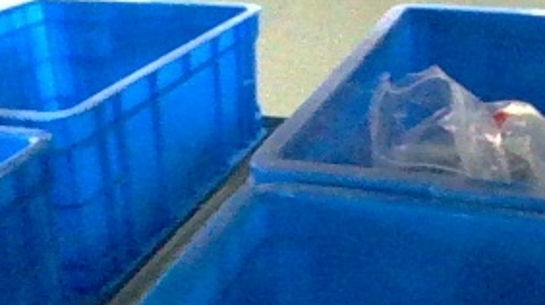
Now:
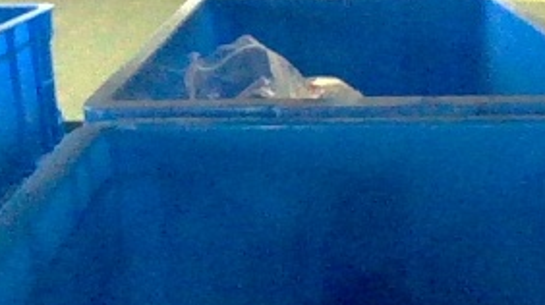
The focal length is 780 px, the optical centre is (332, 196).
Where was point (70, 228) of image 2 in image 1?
[216, 303]
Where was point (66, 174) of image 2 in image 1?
[217, 251]
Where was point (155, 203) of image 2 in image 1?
[308, 266]
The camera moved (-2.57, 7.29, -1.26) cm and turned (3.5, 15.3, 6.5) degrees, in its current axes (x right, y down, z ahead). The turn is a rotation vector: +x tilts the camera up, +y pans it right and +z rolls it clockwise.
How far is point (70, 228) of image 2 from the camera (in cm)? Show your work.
Match in image 1: (216, 303)
Lens distortion: small
Without the rotation = (216, 303) rotated by (-3.5, -15.3, -6.5) degrees = (4, 389)
Shift in y = 389 − 228 = 161 px
Pixels from centre = 389 − 196 = 193 px
Depth = (focal length × move down − pixels from centre × move ahead) / shift = (780 × 7.29 − 193 × (-1.26)) / 161 = (5686.2 − (-243.18)) / 161 = 5929.38 / 161 = 36.8 cm
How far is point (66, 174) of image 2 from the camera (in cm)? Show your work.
Match in image 1: (217, 251)
Lens distortion: small
Without the rotation = (217, 251) rotated by (-3.5, -15.3, -6.5) degrees = (-1, 332)
Shift in y = 332 − 174 = 158 px
Pixels from centre = 332 − 196 = 136 px
Depth = (focal length × move down − pixels from centre × move ahead) / shift = (780 × 7.29 − 136 × (-1.26)) / 158 = (5686.2 − (-171.36)) / 158 = 5857.56 / 158 = 37.1 cm
